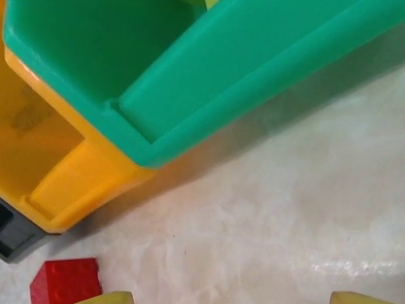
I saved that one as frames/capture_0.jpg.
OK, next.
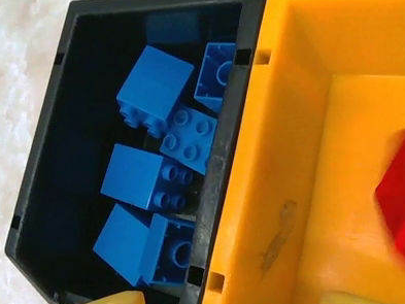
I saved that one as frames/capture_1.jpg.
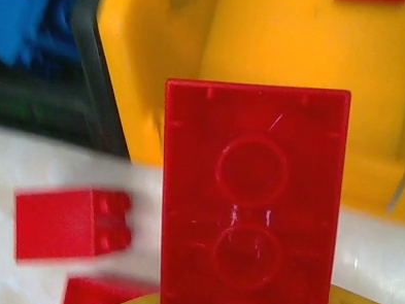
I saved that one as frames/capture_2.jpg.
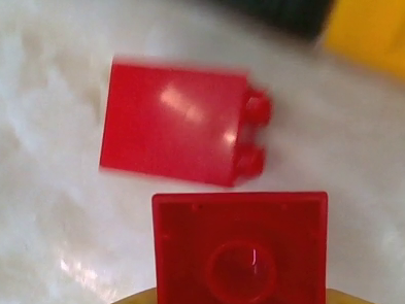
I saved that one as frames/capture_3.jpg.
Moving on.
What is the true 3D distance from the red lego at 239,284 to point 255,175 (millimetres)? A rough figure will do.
Roughly 49 millimeters.

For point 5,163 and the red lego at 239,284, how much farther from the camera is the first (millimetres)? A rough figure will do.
Roughly 88 millimeters farther from the camera.

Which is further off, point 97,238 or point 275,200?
Point 97,238 lies farther out.

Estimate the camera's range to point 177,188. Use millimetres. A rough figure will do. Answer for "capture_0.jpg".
Point 177,188 sits about 196 millimeters away.

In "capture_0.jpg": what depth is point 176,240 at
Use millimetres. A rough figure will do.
Estimated at 192 millimeters.

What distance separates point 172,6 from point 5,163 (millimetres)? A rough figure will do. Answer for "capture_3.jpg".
Estimated: 87 millimeters.

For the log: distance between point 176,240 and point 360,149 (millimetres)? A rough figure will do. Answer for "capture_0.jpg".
It's about 105 millimeters.

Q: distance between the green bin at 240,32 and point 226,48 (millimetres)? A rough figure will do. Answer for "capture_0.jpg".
It's about 7 millimeters.

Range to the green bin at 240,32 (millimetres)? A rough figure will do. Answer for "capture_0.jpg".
Roughly 102 millimeters from the viewpoint.

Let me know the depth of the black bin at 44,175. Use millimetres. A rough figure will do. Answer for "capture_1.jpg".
Maybe 220 millimeters.

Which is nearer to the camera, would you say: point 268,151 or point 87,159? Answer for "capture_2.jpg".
Point 268,151, by the look of it.

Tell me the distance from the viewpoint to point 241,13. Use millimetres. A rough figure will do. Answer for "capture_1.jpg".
The camera is 171 millimeters from point 241,13.

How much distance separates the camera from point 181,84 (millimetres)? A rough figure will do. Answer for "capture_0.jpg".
Depth: 122 millimeters.

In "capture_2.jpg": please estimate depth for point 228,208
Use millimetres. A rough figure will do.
Roughly 73 millimeters from the viewpoint.

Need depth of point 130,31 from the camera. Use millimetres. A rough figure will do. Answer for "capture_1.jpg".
It's roughly 227 millimeters from the lens.

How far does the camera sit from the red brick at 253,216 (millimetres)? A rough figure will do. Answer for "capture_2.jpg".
About 73 millimeters.

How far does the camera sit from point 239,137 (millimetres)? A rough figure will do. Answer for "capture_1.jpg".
About 158 millimeters from the camera.

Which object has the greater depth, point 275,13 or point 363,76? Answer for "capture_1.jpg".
Probably point 363,76.

